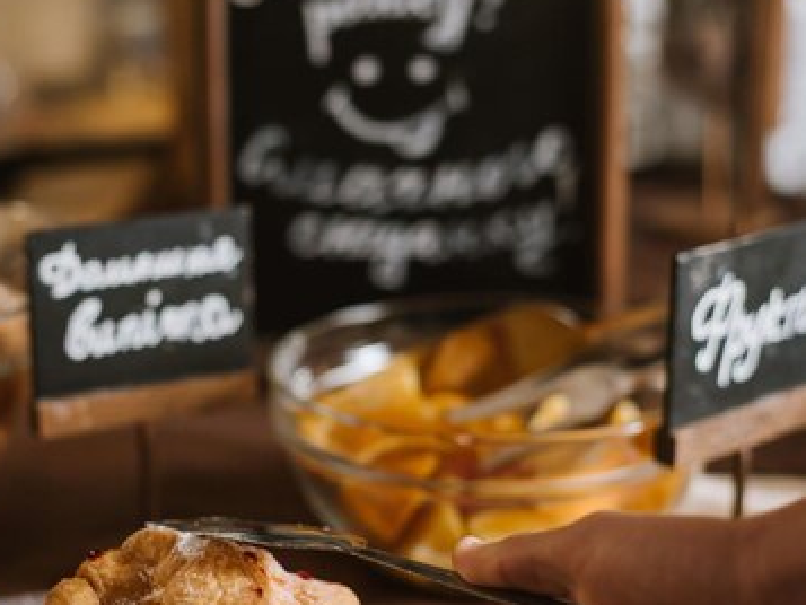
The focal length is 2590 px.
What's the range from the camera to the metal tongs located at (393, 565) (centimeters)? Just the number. 88.6
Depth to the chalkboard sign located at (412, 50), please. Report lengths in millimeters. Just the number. 1397
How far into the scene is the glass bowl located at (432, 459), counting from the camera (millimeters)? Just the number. 1092
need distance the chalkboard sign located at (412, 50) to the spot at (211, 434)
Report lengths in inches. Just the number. 9.6
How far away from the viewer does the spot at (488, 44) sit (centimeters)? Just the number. 139.7
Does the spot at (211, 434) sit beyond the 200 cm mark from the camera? no
